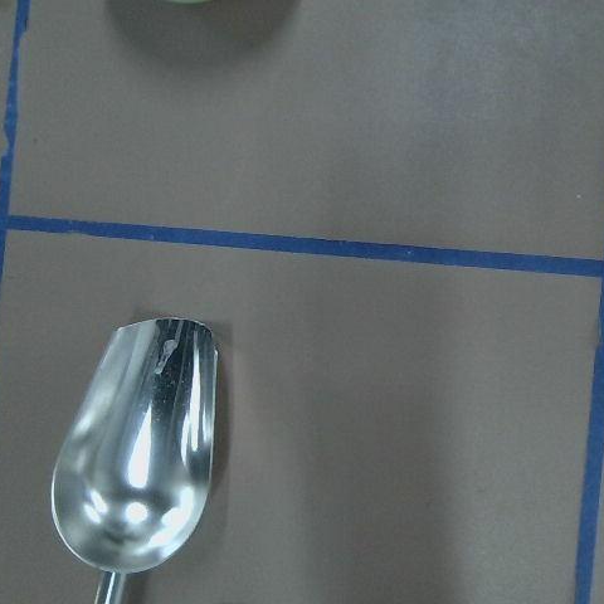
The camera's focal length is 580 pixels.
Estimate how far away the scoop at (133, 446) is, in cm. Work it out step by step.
Actual size ≈ 15.1 cm
Edge pixels: (126, 577), (140, 322)
Apparent size = √((140 − 126)² + (577 − 322)²) = 255 px
Depth = focal length × actual size / apparent size = 580 × 15.1 / 255 = 34.3 cm
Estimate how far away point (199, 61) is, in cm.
37.8
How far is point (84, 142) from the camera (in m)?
0.390
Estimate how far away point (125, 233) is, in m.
0.385
